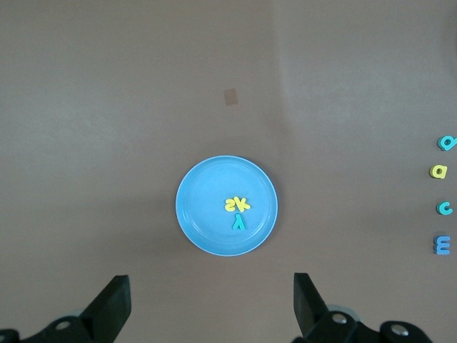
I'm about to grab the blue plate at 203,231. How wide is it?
19.9 cm
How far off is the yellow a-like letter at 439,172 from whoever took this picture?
52.0 cm
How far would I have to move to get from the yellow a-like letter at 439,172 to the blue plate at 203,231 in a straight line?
46.8 cm
